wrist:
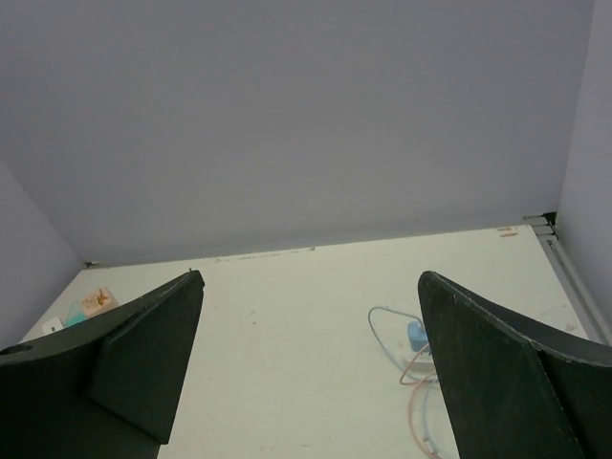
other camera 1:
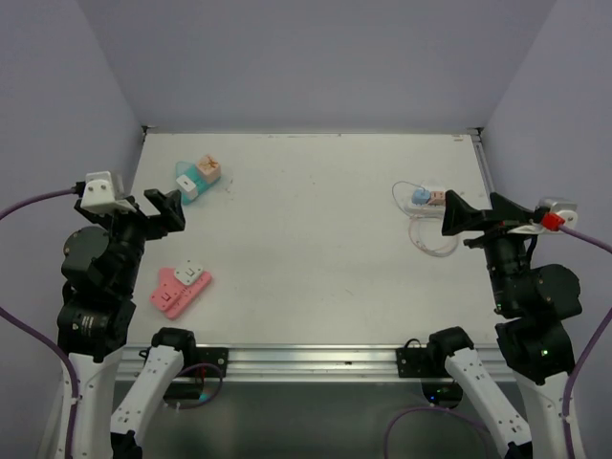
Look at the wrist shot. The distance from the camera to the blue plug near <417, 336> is 51 cm.
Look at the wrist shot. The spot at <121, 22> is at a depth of 62 cm.
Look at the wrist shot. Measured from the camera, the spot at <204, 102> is 70 cm away.
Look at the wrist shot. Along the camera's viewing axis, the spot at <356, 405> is 53 cm out.
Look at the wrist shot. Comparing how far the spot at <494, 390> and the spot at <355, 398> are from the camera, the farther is the spot at <355, 398>.
